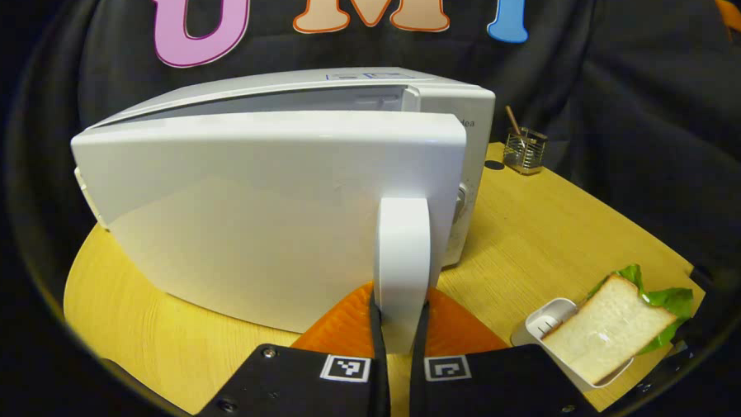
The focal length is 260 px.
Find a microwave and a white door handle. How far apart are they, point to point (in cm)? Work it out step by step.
Microwave: at (266, 215), depth ≈ 12.8 cm
White door handle: at (404, 258), depth ≈ 10.3 cm
Gap in the image plane ≈ 7.5 cm
Depth gap = 12.8 - 10.3 = 2.5 cm
Straight-line distance = sqrt(gap in the image plane^2 + depth gap^2) = sqrt(7.5^2 + 2.5^2) = 7.9 cm
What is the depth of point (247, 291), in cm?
16.2
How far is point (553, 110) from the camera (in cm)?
74.2
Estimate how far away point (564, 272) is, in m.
0.29
